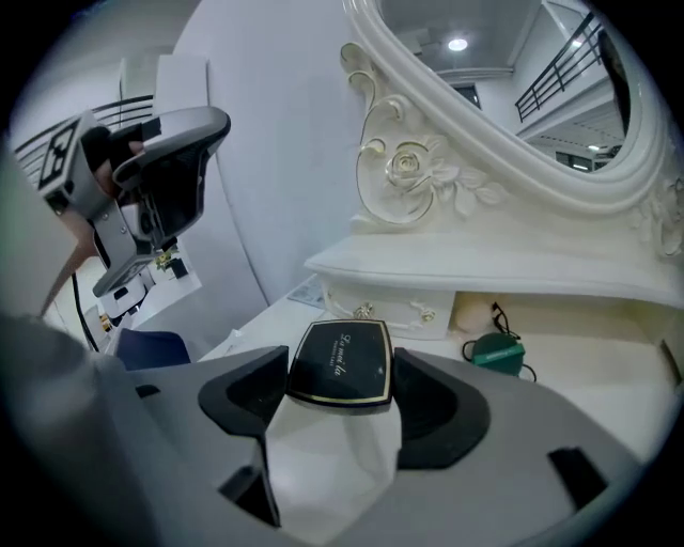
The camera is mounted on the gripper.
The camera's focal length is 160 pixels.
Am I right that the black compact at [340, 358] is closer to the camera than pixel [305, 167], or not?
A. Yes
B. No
A
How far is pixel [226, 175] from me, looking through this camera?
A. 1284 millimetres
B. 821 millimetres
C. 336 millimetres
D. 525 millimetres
D
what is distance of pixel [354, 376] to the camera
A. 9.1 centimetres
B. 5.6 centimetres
A
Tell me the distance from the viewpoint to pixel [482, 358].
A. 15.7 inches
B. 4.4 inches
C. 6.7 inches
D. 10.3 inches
B
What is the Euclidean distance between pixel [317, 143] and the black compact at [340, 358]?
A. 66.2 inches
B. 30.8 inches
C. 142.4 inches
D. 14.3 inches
D
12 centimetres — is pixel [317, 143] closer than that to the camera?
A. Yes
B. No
B
